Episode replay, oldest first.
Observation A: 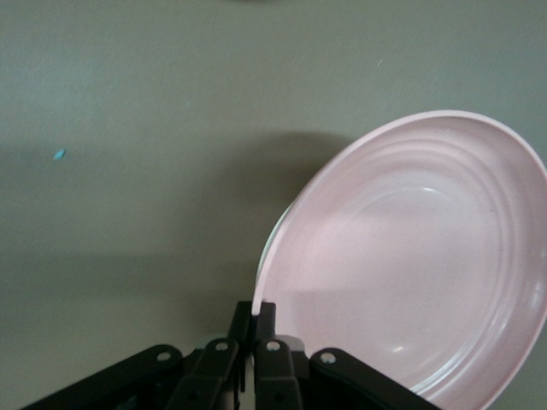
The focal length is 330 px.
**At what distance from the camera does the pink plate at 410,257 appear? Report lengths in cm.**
About 19.2 centimeters

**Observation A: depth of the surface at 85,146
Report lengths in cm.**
About 22.8 centimeters

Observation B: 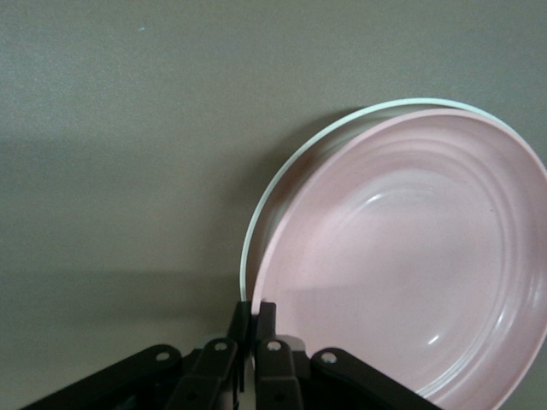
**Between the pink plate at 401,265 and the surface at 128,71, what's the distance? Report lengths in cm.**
About 19.4 centimeters

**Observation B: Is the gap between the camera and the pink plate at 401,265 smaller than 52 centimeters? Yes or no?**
Yes

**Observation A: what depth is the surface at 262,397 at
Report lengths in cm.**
About 8.6 centimeters

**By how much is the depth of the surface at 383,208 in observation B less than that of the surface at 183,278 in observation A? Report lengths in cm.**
5.6 centimeters

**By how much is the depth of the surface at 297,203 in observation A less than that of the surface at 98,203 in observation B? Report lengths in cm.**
3.0 centimeters

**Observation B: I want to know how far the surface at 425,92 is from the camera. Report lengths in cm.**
About 19.4 centimeters

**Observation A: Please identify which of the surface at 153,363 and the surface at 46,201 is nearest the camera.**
The surface at 153,363

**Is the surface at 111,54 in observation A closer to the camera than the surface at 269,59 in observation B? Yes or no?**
No

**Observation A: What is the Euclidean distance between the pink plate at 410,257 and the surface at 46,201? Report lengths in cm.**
About 24.6 centimeters

